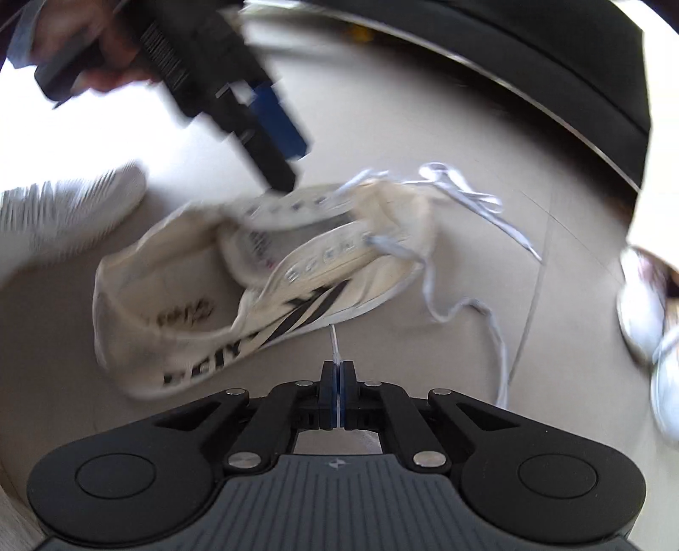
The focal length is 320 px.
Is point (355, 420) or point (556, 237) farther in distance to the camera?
point (556, 237)

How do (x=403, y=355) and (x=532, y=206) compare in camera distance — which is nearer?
(x=403, y=355)

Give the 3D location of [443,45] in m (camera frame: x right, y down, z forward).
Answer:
(0.173, -0.425, 0.396)

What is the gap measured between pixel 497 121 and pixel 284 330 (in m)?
0.653

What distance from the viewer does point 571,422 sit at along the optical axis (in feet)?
0.795

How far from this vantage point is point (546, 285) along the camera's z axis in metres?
0.316

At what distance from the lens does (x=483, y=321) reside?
0.269 m

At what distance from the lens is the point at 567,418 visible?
0.244 m

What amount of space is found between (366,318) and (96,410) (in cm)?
22.6

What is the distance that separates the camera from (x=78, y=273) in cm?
21.2

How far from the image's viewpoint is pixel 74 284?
8.12 inches

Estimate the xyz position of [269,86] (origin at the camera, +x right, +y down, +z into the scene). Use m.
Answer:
(-0.045, -0.129, 0.162)

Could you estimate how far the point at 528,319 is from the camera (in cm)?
28.2

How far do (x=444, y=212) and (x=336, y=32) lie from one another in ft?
2.740

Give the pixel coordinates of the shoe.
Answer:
[191,297]

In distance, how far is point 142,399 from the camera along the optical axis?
17.8 cm

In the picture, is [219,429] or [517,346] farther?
[517,346]

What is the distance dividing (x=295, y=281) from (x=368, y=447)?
4.81 inches
